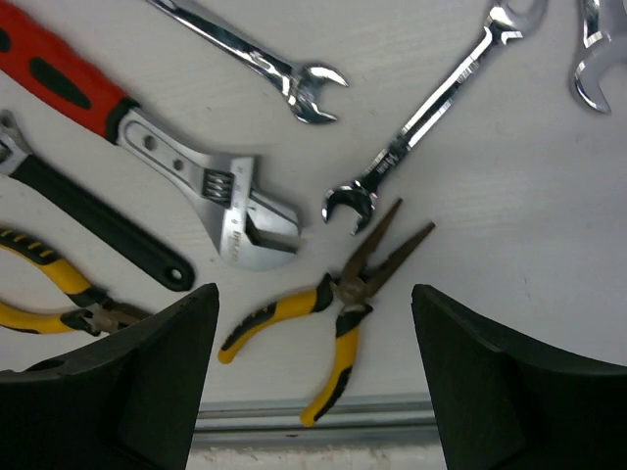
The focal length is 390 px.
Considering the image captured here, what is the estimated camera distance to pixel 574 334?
21.9 centimetres

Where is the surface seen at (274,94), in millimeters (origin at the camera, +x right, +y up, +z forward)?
(-23, 77, 207)

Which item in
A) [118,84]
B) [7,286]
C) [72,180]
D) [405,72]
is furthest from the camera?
[7,286]

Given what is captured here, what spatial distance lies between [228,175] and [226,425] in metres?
0.187

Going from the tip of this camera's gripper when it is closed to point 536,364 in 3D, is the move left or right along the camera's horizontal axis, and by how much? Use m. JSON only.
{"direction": "right", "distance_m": 0.044}

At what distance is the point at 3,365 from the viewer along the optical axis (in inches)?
11.85

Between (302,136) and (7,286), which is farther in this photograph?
(7,286)

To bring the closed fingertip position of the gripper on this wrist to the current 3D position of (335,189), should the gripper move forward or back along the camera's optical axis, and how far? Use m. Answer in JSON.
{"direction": "forward", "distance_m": 0.067}

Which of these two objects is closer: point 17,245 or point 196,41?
point 196,41

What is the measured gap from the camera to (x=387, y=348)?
24.1cm

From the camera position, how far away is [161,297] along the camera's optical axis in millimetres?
257

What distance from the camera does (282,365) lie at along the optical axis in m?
0.257

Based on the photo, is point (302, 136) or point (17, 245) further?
point (17, 245)

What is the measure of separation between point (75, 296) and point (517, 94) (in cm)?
29.0

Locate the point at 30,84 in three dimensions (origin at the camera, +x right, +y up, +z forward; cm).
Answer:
(-16.2, 8.7, 21.5)

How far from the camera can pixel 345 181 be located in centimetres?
21.4

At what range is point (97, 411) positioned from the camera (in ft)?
0.226

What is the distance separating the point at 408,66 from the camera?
0.631ft

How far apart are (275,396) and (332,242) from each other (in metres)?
0.121

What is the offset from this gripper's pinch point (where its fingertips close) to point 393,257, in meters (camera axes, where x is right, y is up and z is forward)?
(0.044, 0.012, 0.070)

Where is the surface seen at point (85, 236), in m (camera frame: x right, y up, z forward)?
(-0.154, 0.001, 0.253)

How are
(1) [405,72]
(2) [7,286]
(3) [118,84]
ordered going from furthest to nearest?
(2) [7,286] > (3) [118,84] > (1) [405,72]

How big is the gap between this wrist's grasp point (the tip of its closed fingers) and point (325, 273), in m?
0.080

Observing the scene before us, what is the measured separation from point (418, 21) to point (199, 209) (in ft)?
0.500

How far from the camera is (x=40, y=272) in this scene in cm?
26.8

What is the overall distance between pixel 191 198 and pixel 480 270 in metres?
0.170

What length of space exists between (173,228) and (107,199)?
0.047 metres
